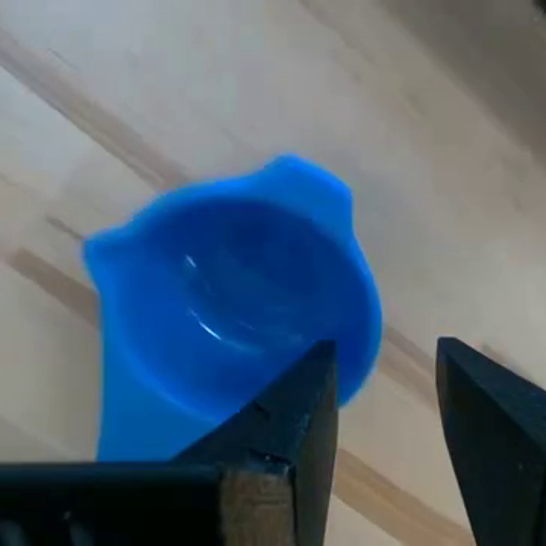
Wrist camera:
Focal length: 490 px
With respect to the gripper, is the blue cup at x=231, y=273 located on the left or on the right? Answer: Left.
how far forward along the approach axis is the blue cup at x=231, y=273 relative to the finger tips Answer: ~1.0 inches.
